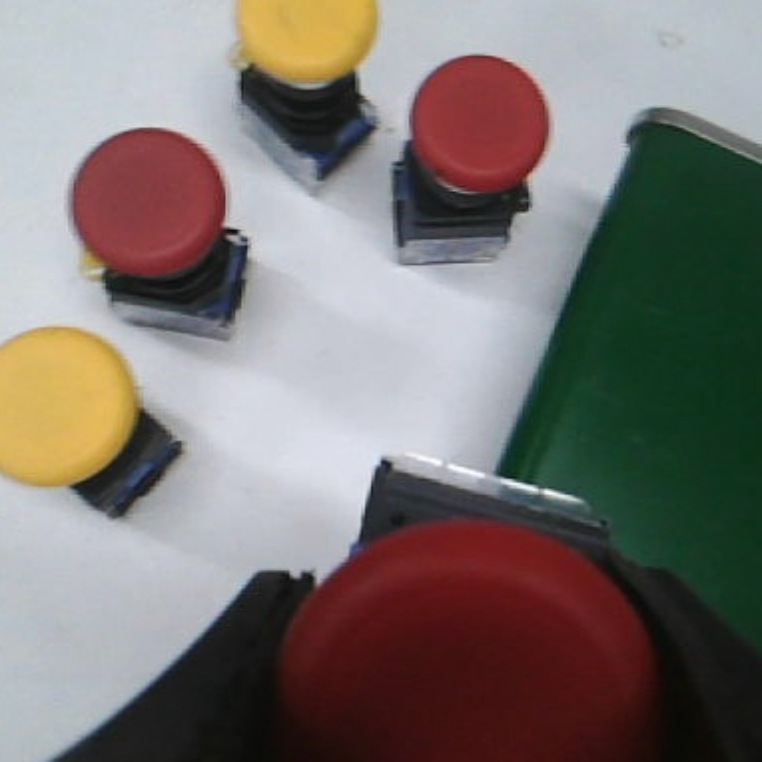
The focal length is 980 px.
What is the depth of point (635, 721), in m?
0.095
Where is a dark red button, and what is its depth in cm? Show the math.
Location: (148, 194)
Edges: (72, 202), (224, 202)
Apparent size = 224 − 72 = 152 px
Physical size ≈ 3.6 cm
Depth = focal length × physical size ÷ apparent size = 980 × 3.6 ÷ 152 = 23.2 cm
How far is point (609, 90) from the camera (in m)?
0.350
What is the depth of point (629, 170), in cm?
27.3
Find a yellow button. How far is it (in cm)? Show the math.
Location: (50, 395)
Edges: (18, 336), (87, 475)
Apparent size = √((87 − 18)² + (475 − 336)²) = 155 px
Physical size ≈ 3.8 cm
Depth = focal length × physical size ÷ apparent size = 980 × 3.8 ÷ 155 = 24.0 cm
